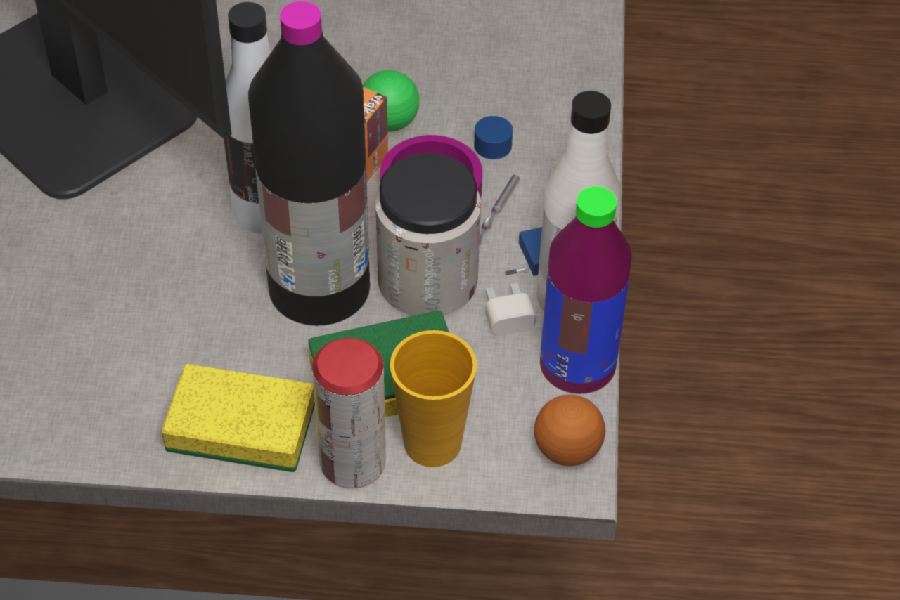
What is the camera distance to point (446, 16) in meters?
1.749

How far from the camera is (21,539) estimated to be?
209.8 cm

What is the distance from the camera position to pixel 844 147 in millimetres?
2522

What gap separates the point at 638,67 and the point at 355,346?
4.594 feet

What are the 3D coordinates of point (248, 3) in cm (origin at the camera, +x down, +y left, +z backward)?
(-23.7, 16.1, -141.3)

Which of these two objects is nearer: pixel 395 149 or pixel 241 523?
pixel 395 149

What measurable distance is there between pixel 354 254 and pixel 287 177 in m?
0.118

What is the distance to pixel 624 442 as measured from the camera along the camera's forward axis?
219.7 cm

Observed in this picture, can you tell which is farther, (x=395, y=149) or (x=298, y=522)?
(x=298, y=522)

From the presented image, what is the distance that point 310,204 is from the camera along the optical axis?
1382 mm

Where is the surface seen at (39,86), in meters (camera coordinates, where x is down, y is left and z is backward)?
(-0.201, 0.386, -1.665)

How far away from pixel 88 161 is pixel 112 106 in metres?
0.072

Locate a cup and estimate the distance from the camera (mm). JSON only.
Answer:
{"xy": [433, 376], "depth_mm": 1399}

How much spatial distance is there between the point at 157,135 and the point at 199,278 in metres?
0.170

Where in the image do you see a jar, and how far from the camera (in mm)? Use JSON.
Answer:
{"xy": [427, 234], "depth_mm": 1426}

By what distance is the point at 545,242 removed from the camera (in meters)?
1.454

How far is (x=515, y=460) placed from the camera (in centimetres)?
141.8

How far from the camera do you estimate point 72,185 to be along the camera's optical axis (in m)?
1.586

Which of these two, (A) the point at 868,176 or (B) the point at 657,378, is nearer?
(B) the point at 657,378
